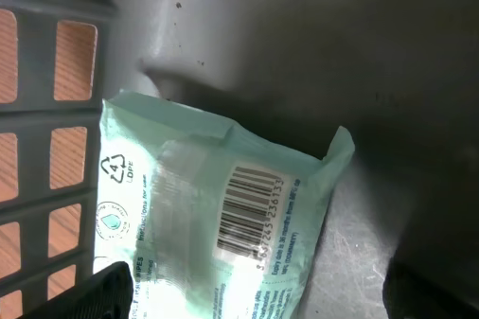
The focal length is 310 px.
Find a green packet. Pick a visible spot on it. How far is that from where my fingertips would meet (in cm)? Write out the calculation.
Where the fingertips would meet: at (253, 279), depth ≈ 9.5 cm
Green packet: at (213, 198), depth ≈ 8.1 cm
Forward = object depth − fingertip depth = 8.1 − 9.5 = -1.4 cm
Right of the fingertips ≈ -1.0 cm
Down from the fingertips ≈ -2.6 cm
Distance = √(forward² + right² + down²) = √((-1.4)² + (-1.0)² + (-2.6)²) = 3.1 cm
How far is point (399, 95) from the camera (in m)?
0.08
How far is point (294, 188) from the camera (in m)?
0.08
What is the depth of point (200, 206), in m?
0.08
